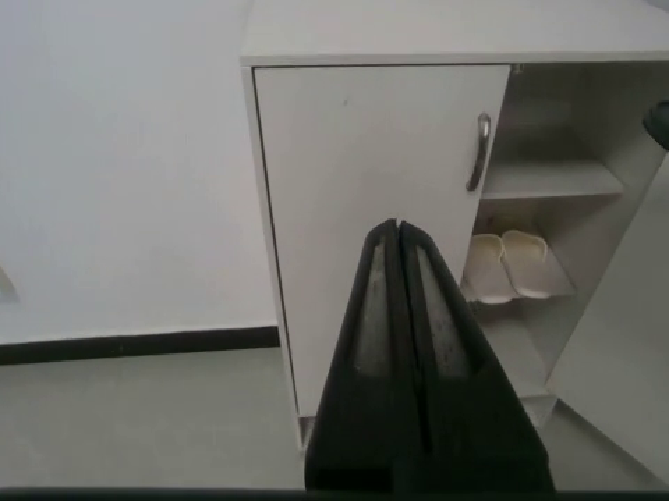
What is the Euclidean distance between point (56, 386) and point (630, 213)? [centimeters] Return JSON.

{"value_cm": 117.0}

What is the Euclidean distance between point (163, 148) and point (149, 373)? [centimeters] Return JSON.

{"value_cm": 54.9}

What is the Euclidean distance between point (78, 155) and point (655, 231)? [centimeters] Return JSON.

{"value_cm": 87.9}

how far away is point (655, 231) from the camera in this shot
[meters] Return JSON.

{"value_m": 0.594}

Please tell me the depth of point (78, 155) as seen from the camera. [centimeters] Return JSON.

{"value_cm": 76.3}

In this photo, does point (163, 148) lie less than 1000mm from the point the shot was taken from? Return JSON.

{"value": true}

